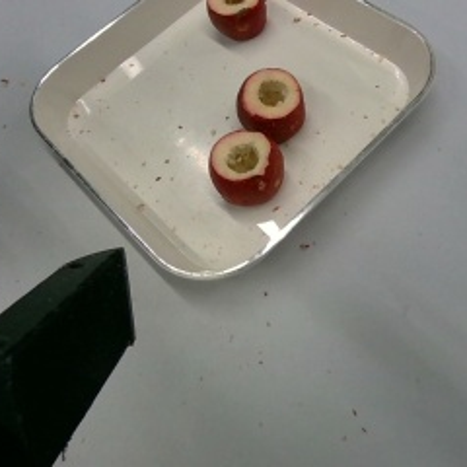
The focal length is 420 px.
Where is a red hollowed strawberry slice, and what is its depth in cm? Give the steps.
Location: (246, 156)
Edges: (209, 168), (283, 168)
Size in pixels = 283 - 209 = 74 px
True size ≈ 2.9 cm
Distance from the camera = focal length · true size / size in pixels = 420 · 2.9 / 74 = 16.5 cm
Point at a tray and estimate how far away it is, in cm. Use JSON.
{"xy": [133, 102], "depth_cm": 21.4}
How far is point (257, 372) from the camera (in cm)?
15.8
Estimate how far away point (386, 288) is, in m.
0.164
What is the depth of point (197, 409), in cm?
15.6
